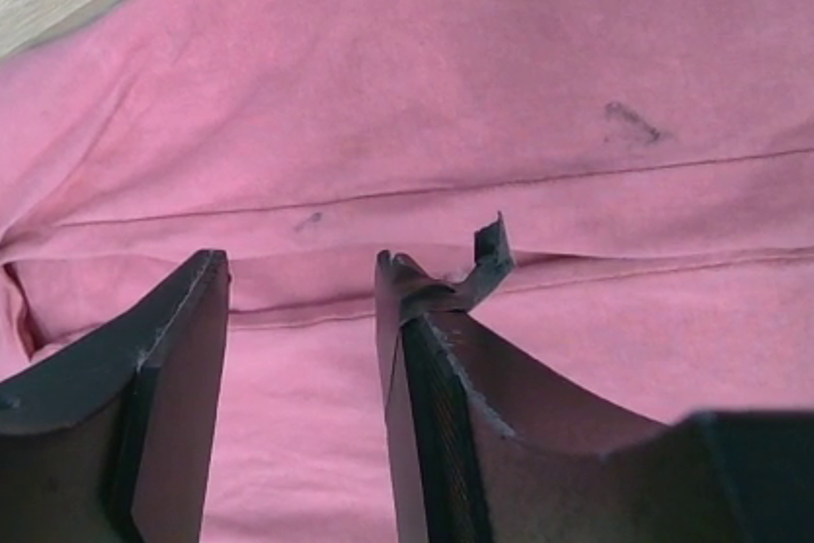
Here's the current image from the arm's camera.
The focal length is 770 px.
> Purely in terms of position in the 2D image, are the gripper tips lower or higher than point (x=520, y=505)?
higher
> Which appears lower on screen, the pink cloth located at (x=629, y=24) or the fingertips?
the fingertips
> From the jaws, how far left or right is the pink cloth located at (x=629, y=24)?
9.0 centimetres to the right
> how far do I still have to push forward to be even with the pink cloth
8.5 centimetres
